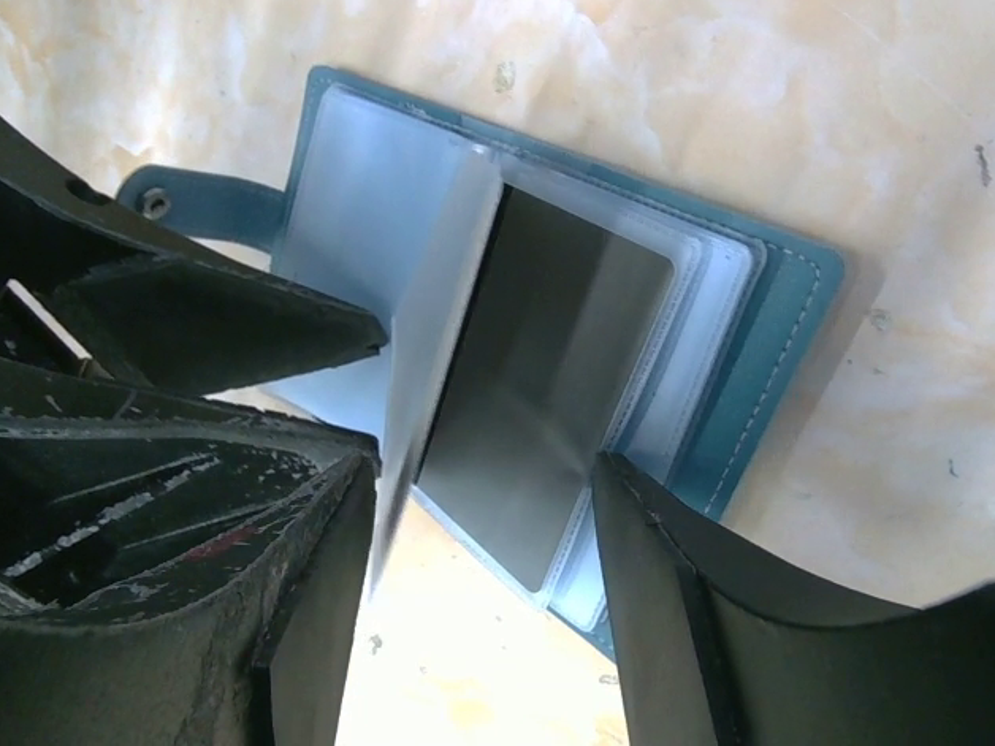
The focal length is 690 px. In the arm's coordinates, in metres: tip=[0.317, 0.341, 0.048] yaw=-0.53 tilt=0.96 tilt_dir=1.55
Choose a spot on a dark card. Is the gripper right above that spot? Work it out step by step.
Dark card: pixel (544, 368)
Where the gripper would land: (547, 447)
Error right in the image ≈ -0.001 m
Error up in the image ≈ 0.019 m
Image right, in the arm's axes = (cos(yaw), sin(yaw)) = (cos(-0.53), sin(-0.53)) = (0.863, -0.506)
Image up, in the arm's axes = (-sin(yaw), cos(yaw)) = (0.506, 0.863)
Move = error right · image right + error up · image up = -0.001 · (0.863, -0.506) + 0.019 · (0.506, 0.863) = (0.009, 0.017) m
Goal = tip + move = (0.317, 0.341) + (0.009, 0.017) = (0.326, 0.358) m
Distance to move = √(0.009² + 0.017²) = 0.019 m
Lined up (within 0.02 m)? 0.019 < 0.02, so yes
